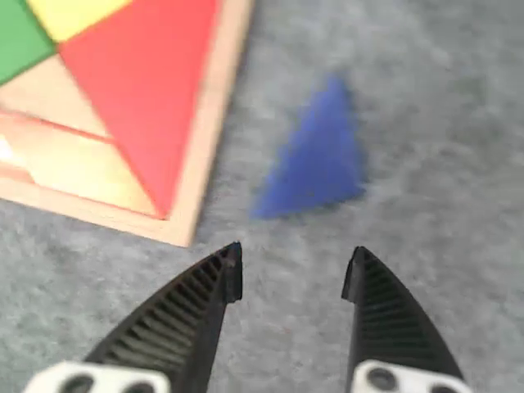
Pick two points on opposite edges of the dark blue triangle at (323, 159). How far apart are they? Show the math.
Actual span ≈ 3.5 cm
Endpoints: (288, 141), (363, 181)
Apparent span = √((363 - 288)² + (181 - 141)²) = 85 px
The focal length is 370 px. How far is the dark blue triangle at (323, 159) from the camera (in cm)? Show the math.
Depth = focal length · actual span / apparent span = 370 · 3.5 / 85 = 15.2 cm
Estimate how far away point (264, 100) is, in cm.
14.4
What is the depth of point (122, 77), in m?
0.132
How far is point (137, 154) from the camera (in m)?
0.140
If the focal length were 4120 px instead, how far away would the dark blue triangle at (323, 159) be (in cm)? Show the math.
Depth = focal length · actual span / apparent span = 4120 · 3.5 / 85 = 169.6 cm
